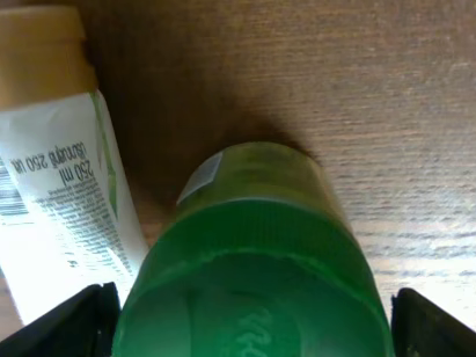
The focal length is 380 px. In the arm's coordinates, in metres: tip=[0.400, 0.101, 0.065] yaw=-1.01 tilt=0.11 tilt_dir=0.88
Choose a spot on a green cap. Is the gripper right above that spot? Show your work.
Green cap: at (250, 276)
Going straight down, the gripper lands at: (246, 308)
Error right in the picture ~ 0.001 m
Error up in the picture ~ 0.017 m
Picture right, in the arm's axes = (cos(yaw), sin(yaw)) = (cos(-1.01), sin(-1.01)) = (0.532, -0.847)
Picture up, in the arm's axes = (-sin(yaw), cos(yaw)) = (0.847, 0.532)
Move = error right * picture right + error up * picture up = 0.001 * (0.532, -0.847) + 0.017 * (0.847, 0.532) = (0.015, 0.008) m
Target = tip + move = (0.400, 0.101) + (0.015, 0.008) = (0.415, 0.109) m
Length of the move = sqrt(0.015**2 + 0.008**2) = 0.017 m
Lined up (within 0.02 m)? 0.017 < 0.02, so yes
